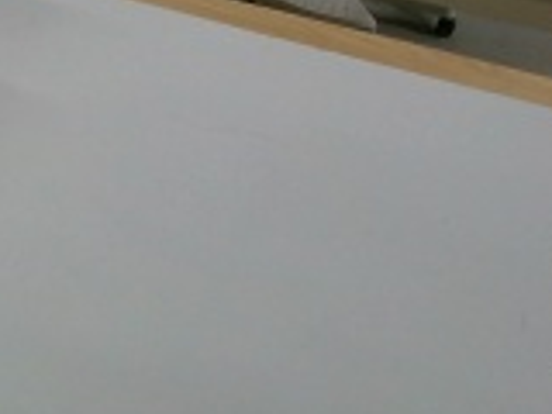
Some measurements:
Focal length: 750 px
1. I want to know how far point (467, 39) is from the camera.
Roughly 81.8 in from the viewpoint.
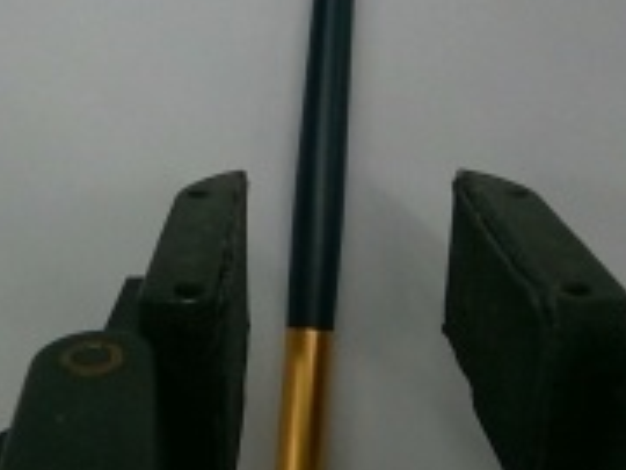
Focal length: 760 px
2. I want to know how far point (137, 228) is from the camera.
Roughly 4.8 in from the viewpoint.
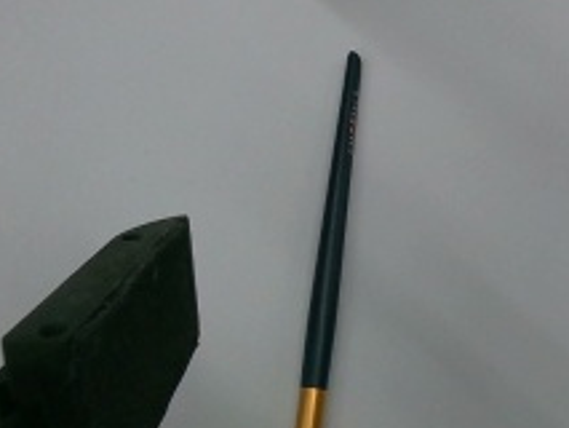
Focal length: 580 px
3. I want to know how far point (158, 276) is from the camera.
Roughly 3.5 in from the viewpoint.
